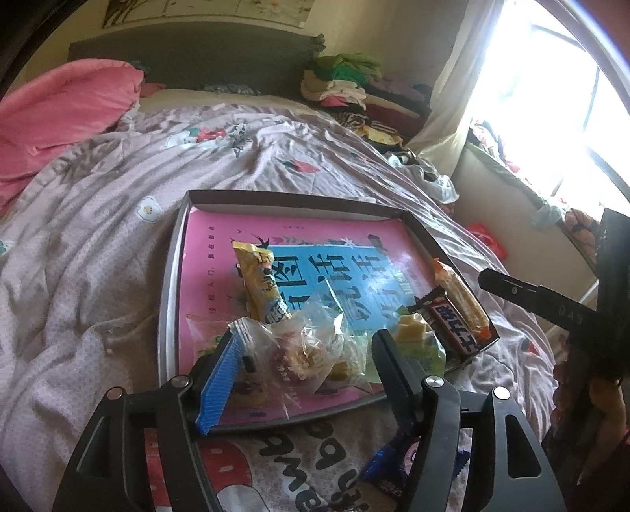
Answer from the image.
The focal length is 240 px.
Are the camera and the green-yellow packet at (413,334) separated by more than 0.36m? No.
When you look at this photo, can you tell me which of the two, the spot at pixel (371,88) or the blue wrapped snack at (386,468), is positioned farther away from the camera that took it? The spot at pixel (371,88).
how far is the yellow packet at (260,283) from the green-yellow packet at (413,334) in real life Approx. 0.125m.
I wonder if the dark shallow tray at (173,275) is further away from the camera than the spot at pixel (373,201). No.
Out of the spot at pixel (180,319) and the spot at pixel (213,372), which is closer in? The spot at pixel (213,372).
